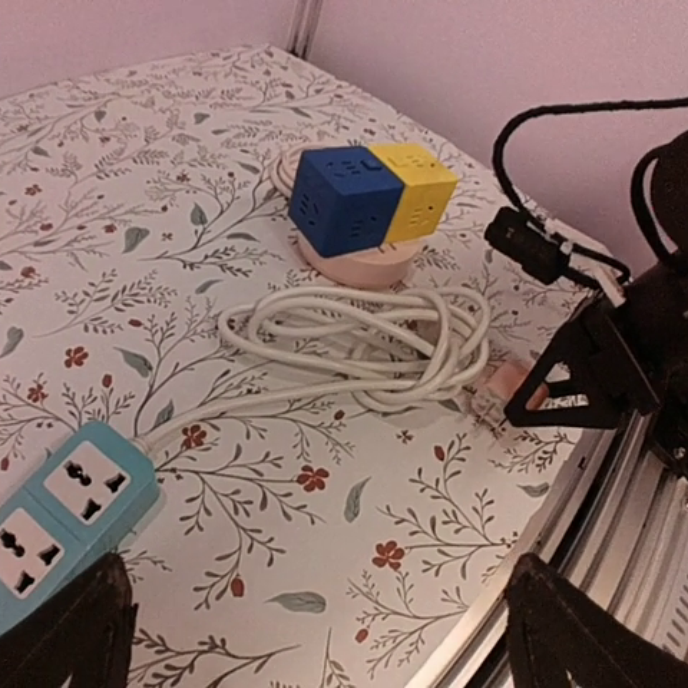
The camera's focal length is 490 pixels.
The end effector points straight at the blue socket block at (346, 194) after shifting 1.7 centimeters to the right and 4.0 centimeters up.
By my estimate, the blue socket block at (346, 194) is 31.5 centimeters from the camera.
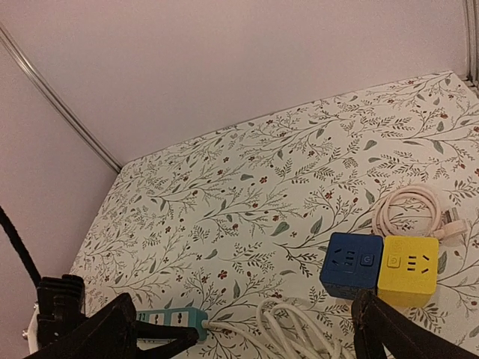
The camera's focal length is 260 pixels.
By my estimate, the blue socket block at (352, 265) is 22.8 centimeters from the camera.
